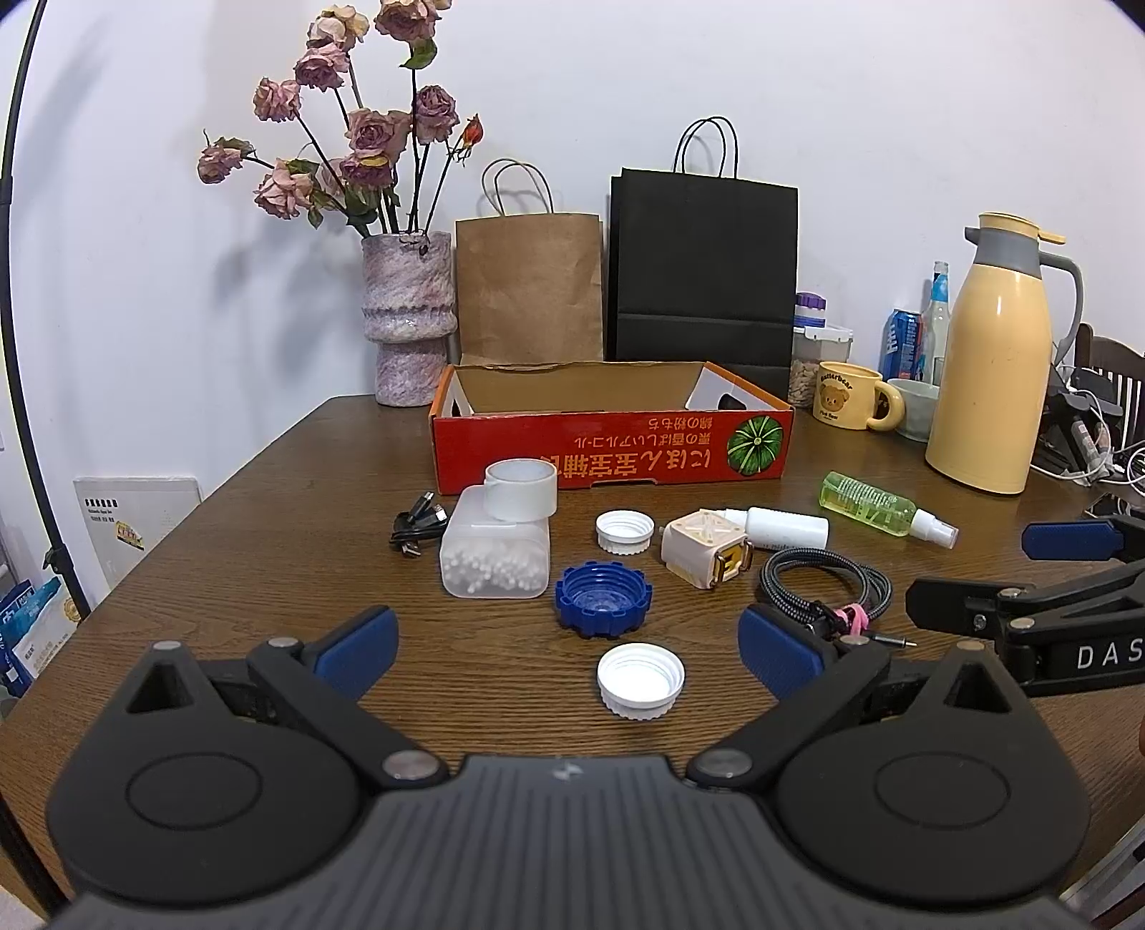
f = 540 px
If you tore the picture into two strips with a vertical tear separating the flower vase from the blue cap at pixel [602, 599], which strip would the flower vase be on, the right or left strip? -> left
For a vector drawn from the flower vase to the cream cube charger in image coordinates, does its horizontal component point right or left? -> right
